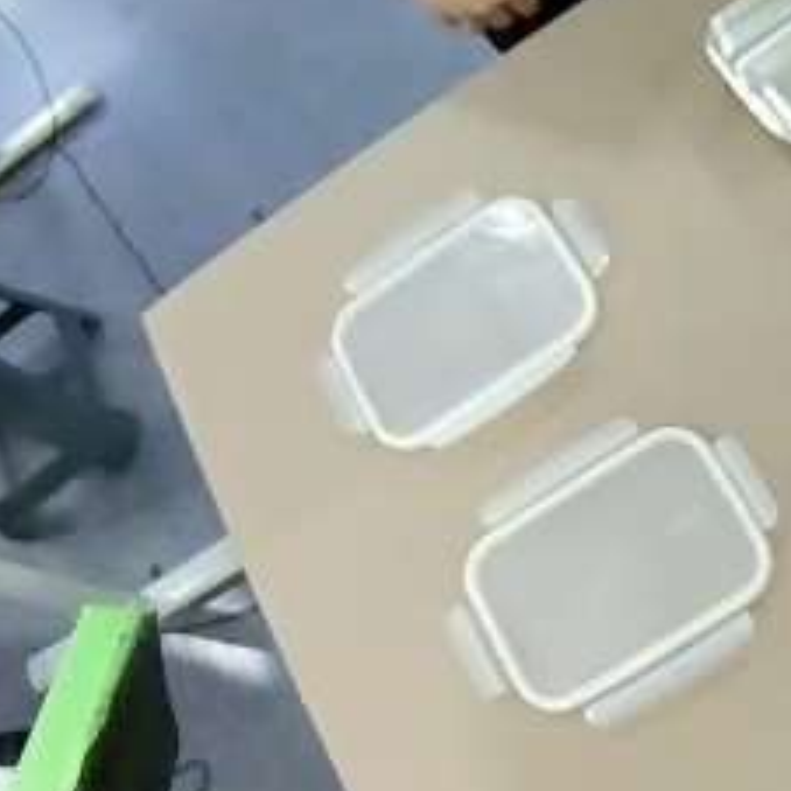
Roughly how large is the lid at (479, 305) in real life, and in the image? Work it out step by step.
Physical span ≈ 22.4 cm
Opposite edges: (337, 400), (593, 229)
Span in the image = √((593 − 337)² + (400 − 229)²) = 308 px
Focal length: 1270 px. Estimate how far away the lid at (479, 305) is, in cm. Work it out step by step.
Depth = focal length × physical span ÷ span in the image = 1270 × 22.4 ÷ 308 = 92.4 cm
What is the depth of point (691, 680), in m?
0.769
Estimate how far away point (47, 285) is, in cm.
223.6
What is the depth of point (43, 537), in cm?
203.6
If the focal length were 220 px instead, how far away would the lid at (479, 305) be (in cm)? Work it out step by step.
Depth = focal length × physical span ÷ span in the image = 220 × 22.4 ÷ 308 = 16.0 cm
